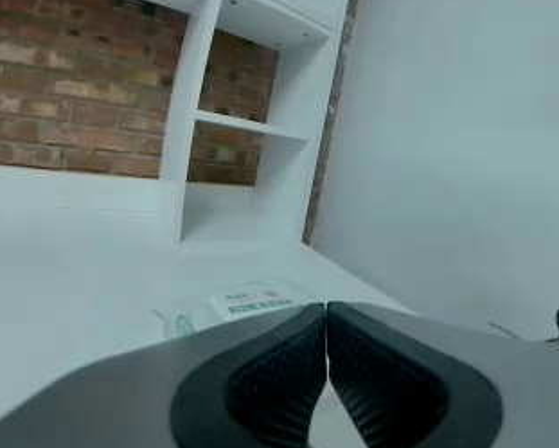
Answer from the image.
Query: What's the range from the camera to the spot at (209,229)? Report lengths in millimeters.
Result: 604 mm
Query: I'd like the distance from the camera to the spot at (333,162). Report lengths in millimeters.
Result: 974 mm
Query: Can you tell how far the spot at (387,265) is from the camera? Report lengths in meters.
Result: 0.808 m
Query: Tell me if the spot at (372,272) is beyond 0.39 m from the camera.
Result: yes
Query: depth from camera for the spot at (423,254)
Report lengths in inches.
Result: 27.7 in
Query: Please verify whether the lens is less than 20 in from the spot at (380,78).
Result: no
